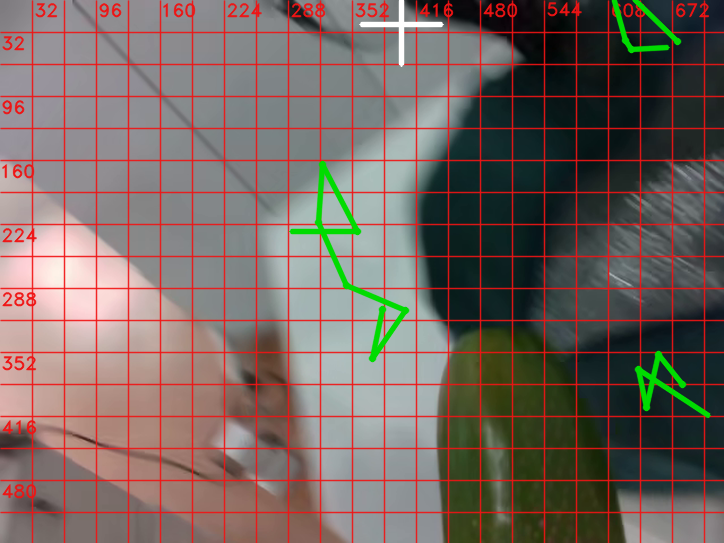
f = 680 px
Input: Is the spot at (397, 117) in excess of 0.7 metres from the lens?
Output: yes
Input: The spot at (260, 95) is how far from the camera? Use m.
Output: 1.17 metres
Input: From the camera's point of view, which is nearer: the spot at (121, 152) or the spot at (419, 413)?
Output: the spot at (419, 413)
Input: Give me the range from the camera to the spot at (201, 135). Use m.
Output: 1.21 metres
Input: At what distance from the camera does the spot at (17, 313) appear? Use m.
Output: 2.11 metres
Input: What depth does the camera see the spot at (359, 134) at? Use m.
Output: 1.24 metres
